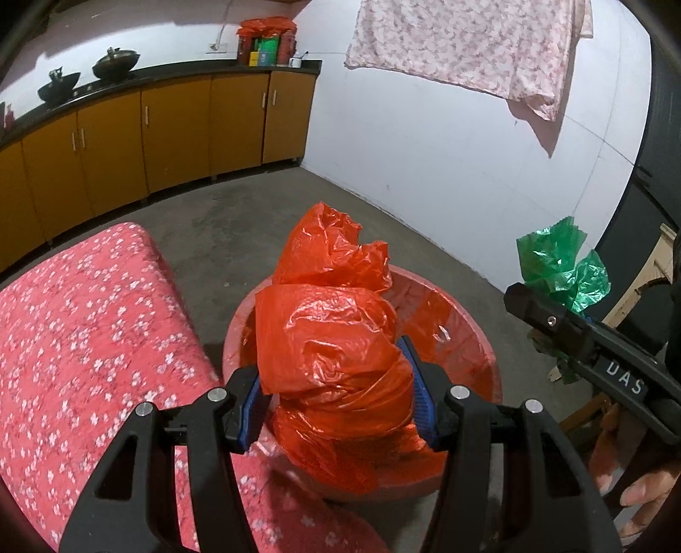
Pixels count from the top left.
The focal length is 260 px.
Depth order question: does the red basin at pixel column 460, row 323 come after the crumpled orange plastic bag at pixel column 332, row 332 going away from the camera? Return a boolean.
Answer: True
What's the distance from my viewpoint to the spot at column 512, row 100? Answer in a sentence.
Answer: The camera's distance to the spot at column 512, row 100 comes out to 75.6 centimetres.
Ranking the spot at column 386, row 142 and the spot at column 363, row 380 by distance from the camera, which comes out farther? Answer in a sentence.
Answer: Comparing how far the spot at column 386, row 142 and the spot at column 363, row 380 are from the camera, the farther is the spot at column 386, row 142.
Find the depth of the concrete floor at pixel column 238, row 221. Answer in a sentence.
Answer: The camera's distance to the concrete floor at pixel column 238, row 221 comes out to 123.8 centimetres.
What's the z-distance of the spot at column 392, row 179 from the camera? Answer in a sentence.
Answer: In this image, the depth of the spot at column 392, row 179 is roughly 140.6 centimetres.
